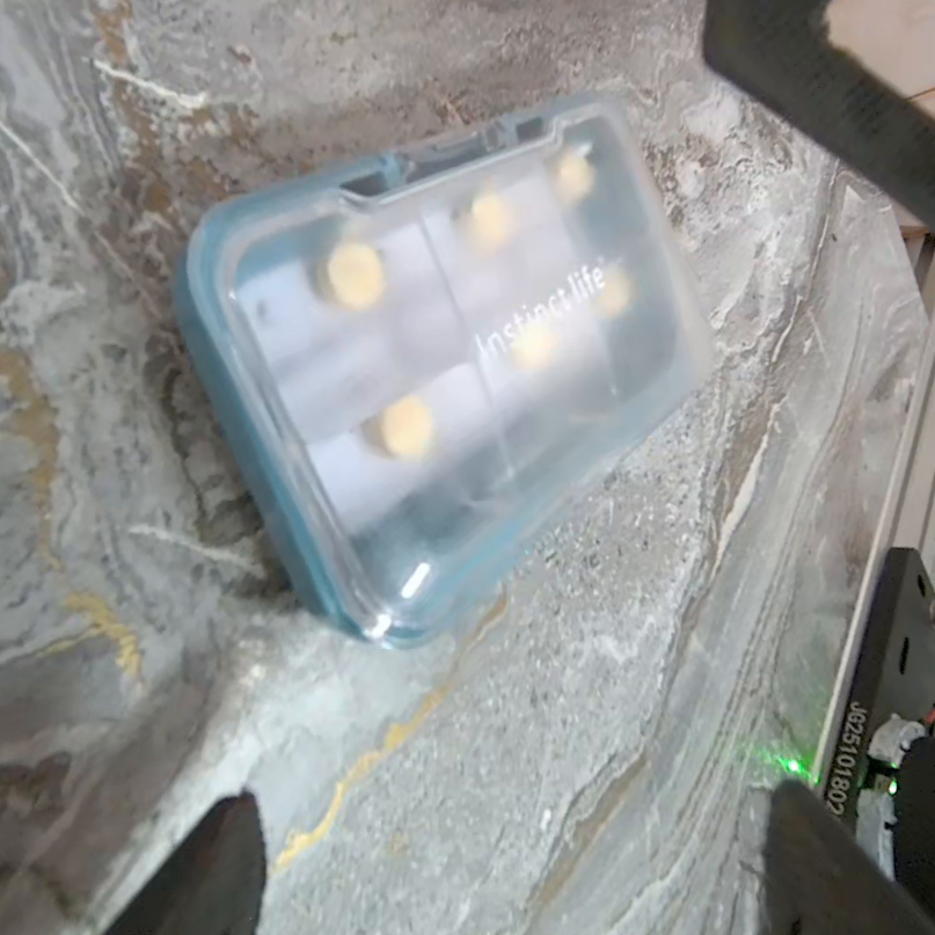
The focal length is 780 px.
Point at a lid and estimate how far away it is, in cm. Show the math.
Position in the image: (443, 315)
Edges: (375, 157), (534, 533)
Size in pixels = √((534 - 375)² + (533 - 157)²) = 408 px
Real size ≈ 7.7 cm
Depth = focal length × real size / size in pixels = 780 × 7.7 / 408 = 14.7 cm
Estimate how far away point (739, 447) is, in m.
0.24
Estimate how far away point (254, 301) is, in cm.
11.8
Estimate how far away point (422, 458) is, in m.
0.14
